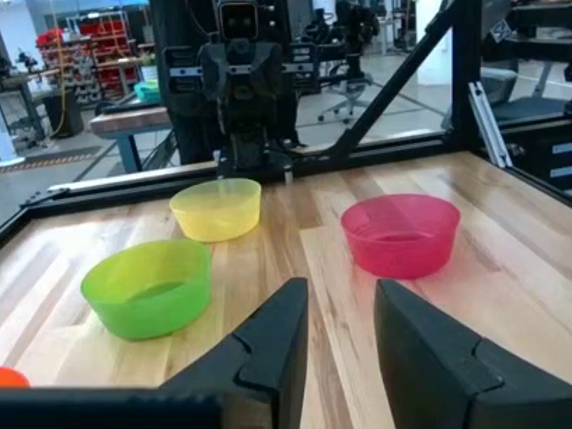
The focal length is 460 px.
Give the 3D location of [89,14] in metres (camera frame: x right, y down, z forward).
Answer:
(-2.111, -2.147, 4.989)

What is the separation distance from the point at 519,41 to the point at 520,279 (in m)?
0.632

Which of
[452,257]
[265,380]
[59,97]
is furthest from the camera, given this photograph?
[59,97]

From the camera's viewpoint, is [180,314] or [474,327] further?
[180,314]

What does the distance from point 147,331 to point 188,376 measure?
0.357 meters

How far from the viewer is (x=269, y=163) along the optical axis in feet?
2.446

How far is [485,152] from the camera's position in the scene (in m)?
0.738

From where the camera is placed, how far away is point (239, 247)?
1.786ft

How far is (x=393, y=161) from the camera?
76.3cm

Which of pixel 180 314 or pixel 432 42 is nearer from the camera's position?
pixel 180 314

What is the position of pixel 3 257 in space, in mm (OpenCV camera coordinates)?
(-375, 57, 617)

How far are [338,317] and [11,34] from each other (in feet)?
19.398

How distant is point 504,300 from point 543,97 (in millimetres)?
2417

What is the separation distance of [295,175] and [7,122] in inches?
222.23

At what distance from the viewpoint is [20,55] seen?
502.7 cm

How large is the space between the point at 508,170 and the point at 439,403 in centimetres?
67.2

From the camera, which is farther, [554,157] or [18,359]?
[554,157]

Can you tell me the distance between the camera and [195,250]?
46.6 cm

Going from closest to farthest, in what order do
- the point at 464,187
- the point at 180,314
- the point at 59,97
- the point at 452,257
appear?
the point at 180,314, the point at 452,257, the point at 464,187, the point at 59,97

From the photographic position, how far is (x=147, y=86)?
6.813 ft

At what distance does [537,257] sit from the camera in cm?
42.9

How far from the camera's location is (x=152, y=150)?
6.839 ft

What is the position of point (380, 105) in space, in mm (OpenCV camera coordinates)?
(151, -173, 721)
